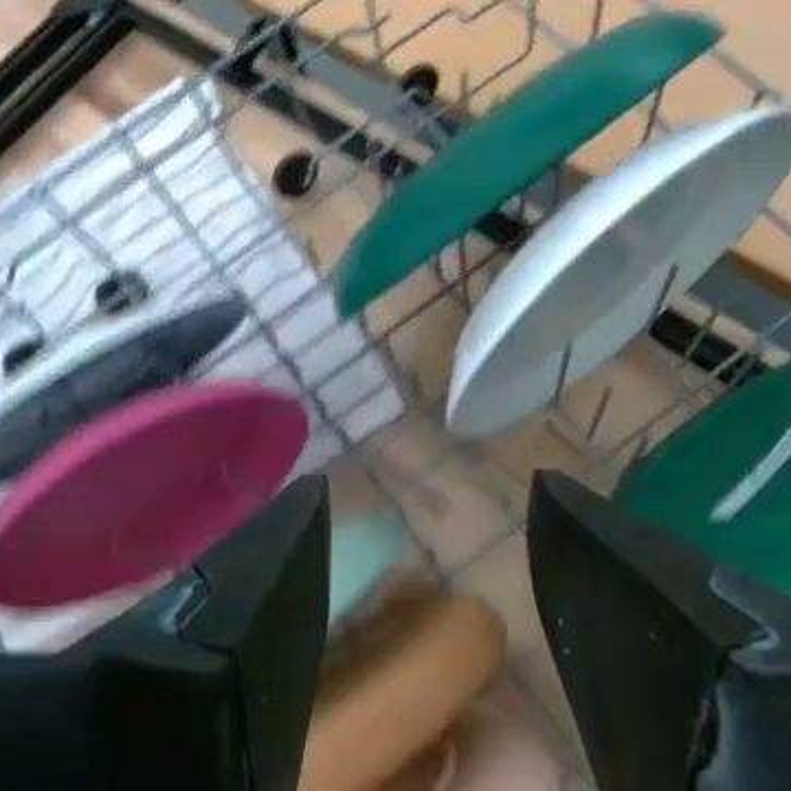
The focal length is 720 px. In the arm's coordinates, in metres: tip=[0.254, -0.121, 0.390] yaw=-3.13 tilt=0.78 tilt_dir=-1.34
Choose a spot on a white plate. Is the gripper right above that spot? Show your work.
White plate: pixel (578, 297)
Where the gripper would land: (513, 649)
Offset right in the image ≈ 0.052 m
Offset up in the image ≈ 0.163 m
Image right, in the arm's axes = (cos(yaw), sin(yaw)) = (cos(-3.13), sin(-3.13)) = (-1.000, -0.012)
Image up, in the arm's axes = (-sin(yaw), cos(yaw)) = (0.012, -1.000)
Move = offset right × image right + offset up × image up = 0.052 × (-1.000, -0.012) + 0.163 × (0.012, -1.000) = (-0.050, -0.164) m
Target = tip + move = (0.254, -0.121) + (-0.050, -0.164) = (0.204, -0.285) m
Length of the move = √((-0.050)² + (-0.164)²) = 0.171 m
Lined up (within 0.02 m)? 0.171 ≥ 0.02, so no
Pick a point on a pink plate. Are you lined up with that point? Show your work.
Pink plate: pixel (159, 475)
Where the gripper would land: (513, 649)
Offset right in the image ≈ -0.161 m
Offset up in the image ≈ 0.074 m
Image right, in the arm's axes = (cos(yaw), sin(yaw)) = (cos(-3.13), sin(-3.13)) = (-1.000, -0.012)
Image up, in the arm's axes = (-sin(yaw), cos(yaw)) = (0.012, -1.000)
Move = offset right × image right + offset up × image up = -0.161 × (-1.000, -0.012) + 0.074 × (0.012, -1.000) = (0.162, -0.072) m
Target = tip + move = (0.254, -0.121) + (0.162, -0.072) = (0.416, -0.193) m
Length of the move = √(0.162² + (-0.072)²) = 0.177 m
Lined up (within 0.02 m)? 0.177 ≥ 0.02, so no
